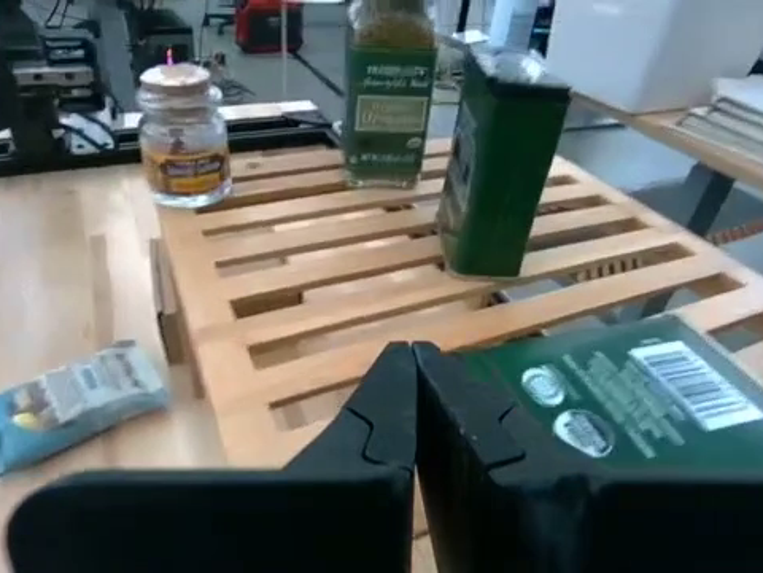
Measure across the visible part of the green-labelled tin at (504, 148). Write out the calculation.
Real size ≈ 8.9 cm
Opposite edges: (482, 275), (522, 53)
Apparent size = √((522 - 482)² + (275 - 53)²) = 226 px
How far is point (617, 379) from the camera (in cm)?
14.6
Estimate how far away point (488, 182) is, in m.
0.201
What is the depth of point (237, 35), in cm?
388.0
